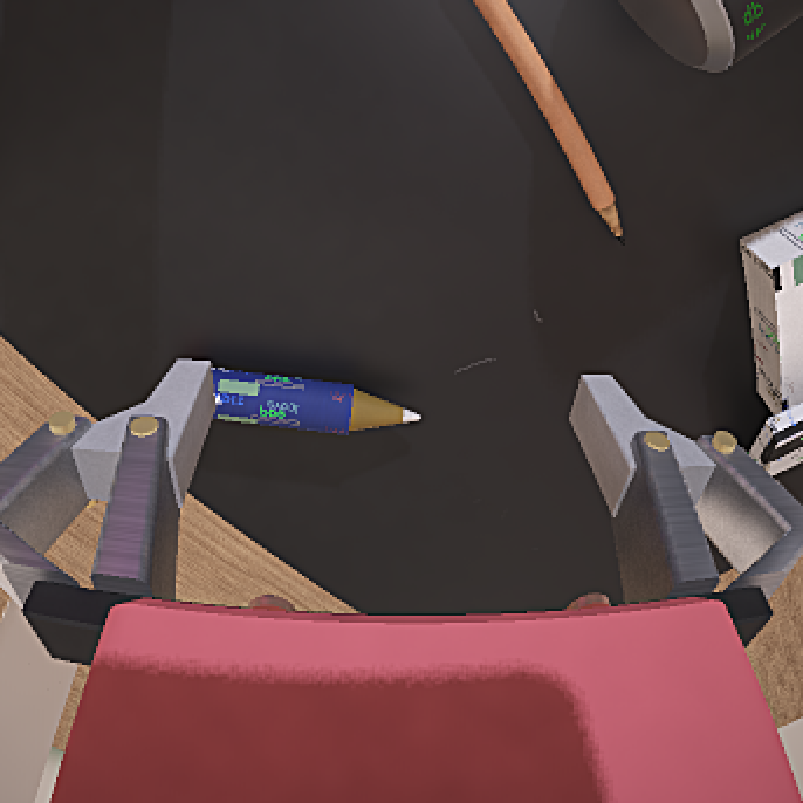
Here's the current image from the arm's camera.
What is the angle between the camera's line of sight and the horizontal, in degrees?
51

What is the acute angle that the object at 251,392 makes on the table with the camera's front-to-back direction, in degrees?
80

